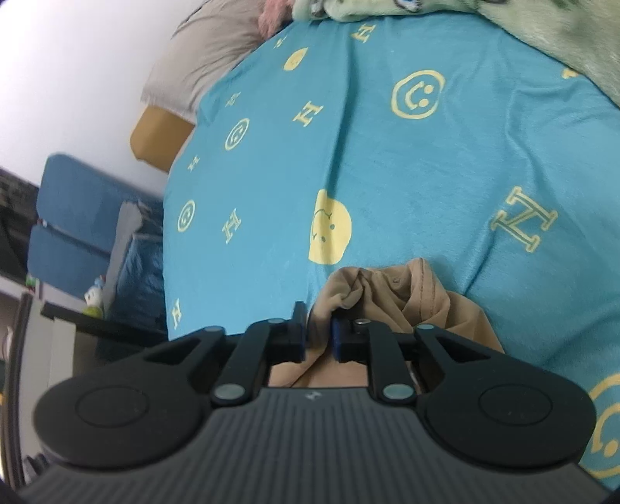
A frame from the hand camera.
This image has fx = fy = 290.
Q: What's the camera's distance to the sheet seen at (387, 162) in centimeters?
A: The depth is 27.4 centimetres.
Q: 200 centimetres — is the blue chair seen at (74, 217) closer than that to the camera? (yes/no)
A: yes
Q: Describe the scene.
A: A black two-fingered gripper is over a bed covered with a blue sheet printed with yellow smiley faces and letter shapes. A crumpled tan cloth lies between its fingers. A pillow, a patterned cover and a blue chair can be seen toward the edges.
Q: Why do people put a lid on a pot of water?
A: A lid traps heat, so the water boils sooner.
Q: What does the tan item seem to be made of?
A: Soft fabric
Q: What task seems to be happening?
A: Handling a tan cloth on a bed
